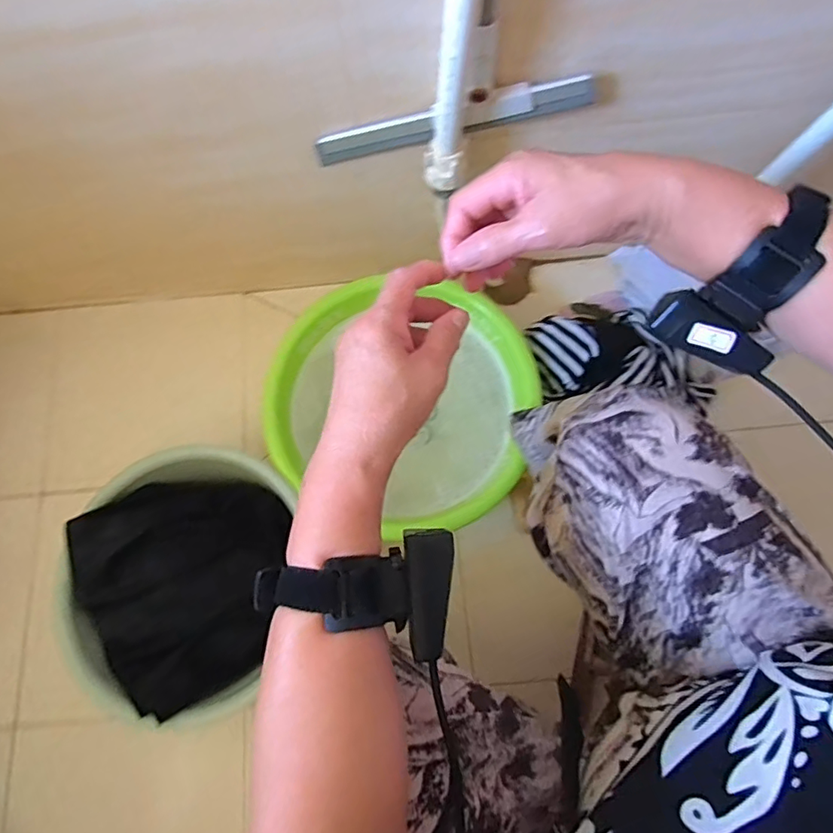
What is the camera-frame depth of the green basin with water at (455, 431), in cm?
70.4
